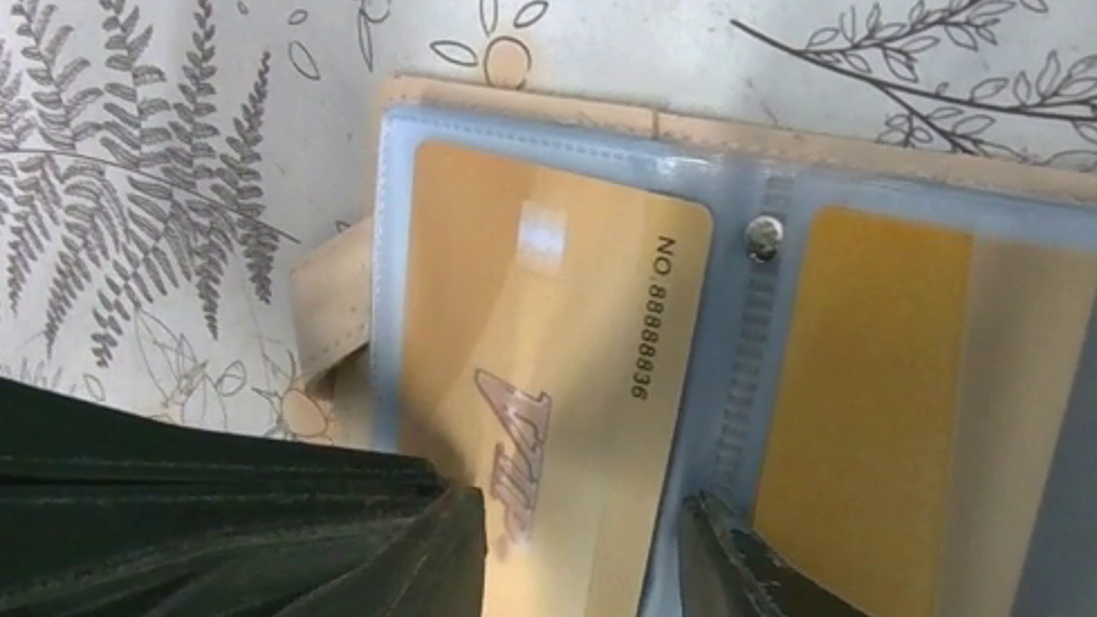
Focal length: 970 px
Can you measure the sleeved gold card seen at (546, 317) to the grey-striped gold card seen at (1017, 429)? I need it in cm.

about 7.2 cm

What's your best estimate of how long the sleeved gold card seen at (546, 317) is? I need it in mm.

about 79 mm

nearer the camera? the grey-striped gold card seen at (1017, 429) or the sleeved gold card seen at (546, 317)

the grey-striped gold card

